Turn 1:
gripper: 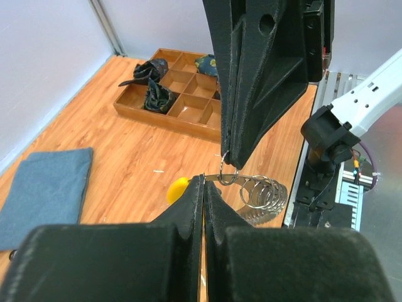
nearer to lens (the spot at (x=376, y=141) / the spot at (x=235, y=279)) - the spot at (x=235, y=279)
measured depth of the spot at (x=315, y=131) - 43 cm
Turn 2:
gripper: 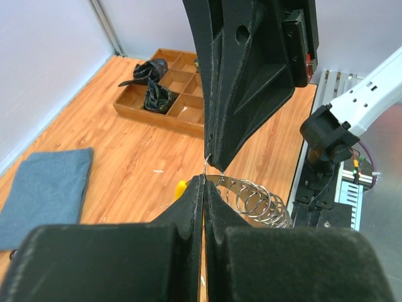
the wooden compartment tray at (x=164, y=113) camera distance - 64 cm
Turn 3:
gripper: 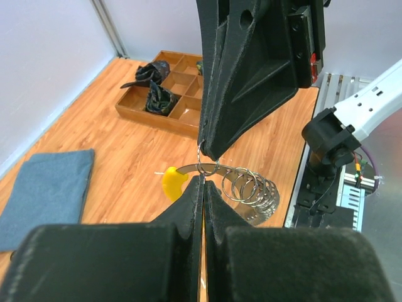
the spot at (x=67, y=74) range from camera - 77 cm
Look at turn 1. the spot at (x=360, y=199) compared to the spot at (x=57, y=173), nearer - the spot at (x=360, y=199)
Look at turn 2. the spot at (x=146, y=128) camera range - 67 cm
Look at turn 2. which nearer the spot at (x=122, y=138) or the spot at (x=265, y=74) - the spot at (x=265, y=74)
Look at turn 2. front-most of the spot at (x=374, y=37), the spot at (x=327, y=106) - the spot at (x=327, y=106)
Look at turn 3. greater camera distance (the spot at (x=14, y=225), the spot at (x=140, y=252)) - the spot at (x=14, y=225)
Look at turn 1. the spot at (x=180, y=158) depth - 59 cm
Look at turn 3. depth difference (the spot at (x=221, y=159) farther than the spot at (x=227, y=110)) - 43 cm
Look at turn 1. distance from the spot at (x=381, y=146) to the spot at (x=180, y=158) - 45 cm
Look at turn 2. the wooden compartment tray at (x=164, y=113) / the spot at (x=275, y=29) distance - 52 cm
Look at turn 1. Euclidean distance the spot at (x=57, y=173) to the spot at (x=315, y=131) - 59 cm
